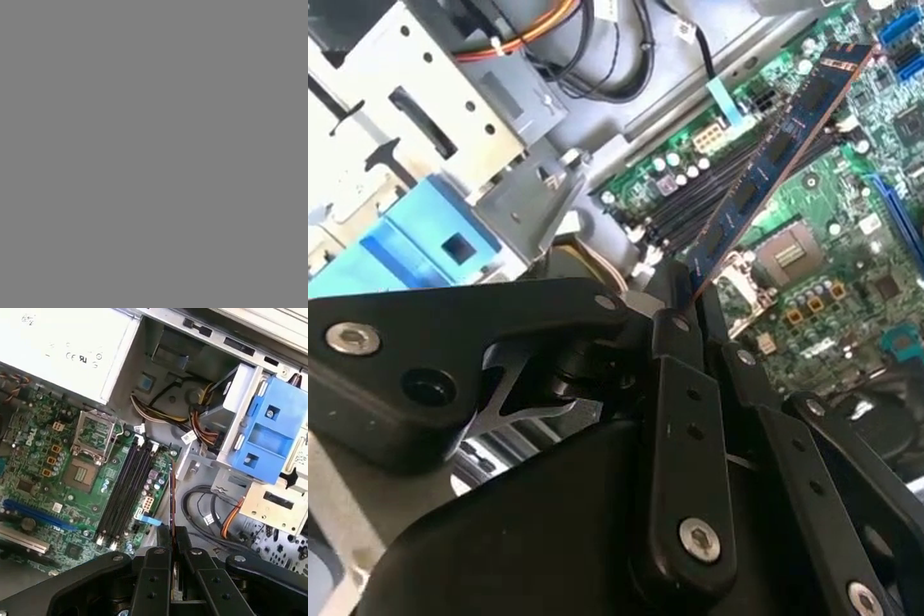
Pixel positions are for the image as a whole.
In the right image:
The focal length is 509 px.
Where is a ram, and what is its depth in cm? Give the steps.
Pixel: (776, 161)
Opposite edges: (692, 275), (854, 44)
Span in the image = sqrt((854 - 692)^2 + (275 - 44)^2) = 282 px
Real span: about 7.6 cm
Depth = focal length * real span / span in the image = 509 * 7.6 / 282 = 13.7 cm
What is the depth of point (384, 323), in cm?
7.4
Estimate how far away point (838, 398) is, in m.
0.369
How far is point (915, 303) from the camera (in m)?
0.388
